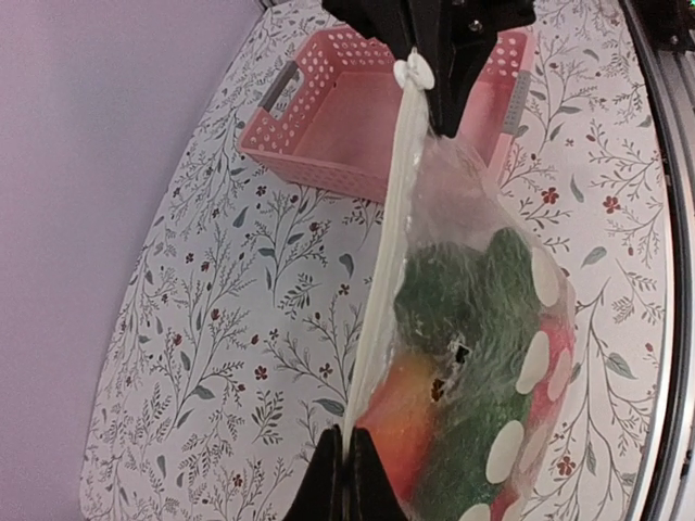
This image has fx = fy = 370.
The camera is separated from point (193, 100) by 63.4 cm.
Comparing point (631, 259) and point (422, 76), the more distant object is point (631, 259).
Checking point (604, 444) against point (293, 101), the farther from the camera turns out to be point (293, 101).
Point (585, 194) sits 30.1 cm from the camera.
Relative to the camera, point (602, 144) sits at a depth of 30.7 cm.
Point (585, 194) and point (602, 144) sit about 6.6 cm from each other.
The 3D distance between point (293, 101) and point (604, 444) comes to 50.2 cm.
